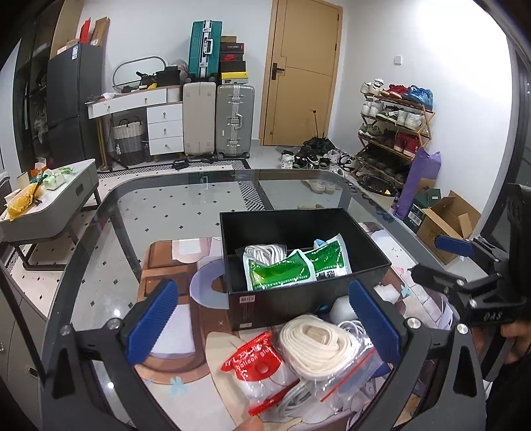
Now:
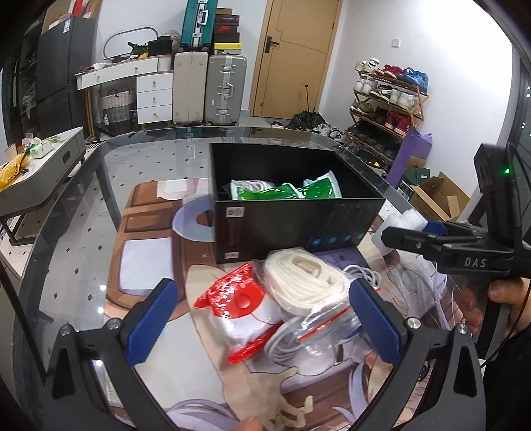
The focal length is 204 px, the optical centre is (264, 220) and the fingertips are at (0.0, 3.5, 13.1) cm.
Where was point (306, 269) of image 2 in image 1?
[316, 335]
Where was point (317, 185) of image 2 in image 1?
[326, 249]
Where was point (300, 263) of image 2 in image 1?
[310, 330]
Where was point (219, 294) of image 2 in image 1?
[242, 362]
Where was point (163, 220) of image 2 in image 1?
[180, 285]
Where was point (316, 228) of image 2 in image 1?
[324, 298]
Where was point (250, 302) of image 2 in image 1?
[268, 368]
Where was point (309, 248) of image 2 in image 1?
[317, 312]
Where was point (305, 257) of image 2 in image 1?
[314, 325]
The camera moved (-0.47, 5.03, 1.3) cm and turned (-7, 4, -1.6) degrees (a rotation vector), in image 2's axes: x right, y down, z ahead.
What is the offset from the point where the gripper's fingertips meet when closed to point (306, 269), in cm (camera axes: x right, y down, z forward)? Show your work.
Same point in image 1: (316, 335)
Lens distortion: too large to triangulate
Depth by eye ≈ 16.4 cm
Right of the camera ≈ 3.5 cm
Down from the camera ≈ 4.1 cm
From the fingertips = (right, down, depth) - fingertips = (3.5, 4.1, 16.4) - (0.0, 3.5, 13.1) = (3.5, 0.6, 3.3) cm
Between the fingers? no
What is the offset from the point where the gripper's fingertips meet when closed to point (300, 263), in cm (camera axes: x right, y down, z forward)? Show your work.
Same point in image 1: (310, 330)
Lens distortion: too large to triangulate
Depth by eye ≈ 17.1 cm
Right of the camera ≈ 3.2 cm
Down from the camera ≈ 3.7 cm
From the fingertips = (right, down, depth) - fingertips = (3.2, 3.7, 17.1) - (0.0, 3.5, 13.1) = (3.2, 0.2, 4.0) cm
Between the fingers? no
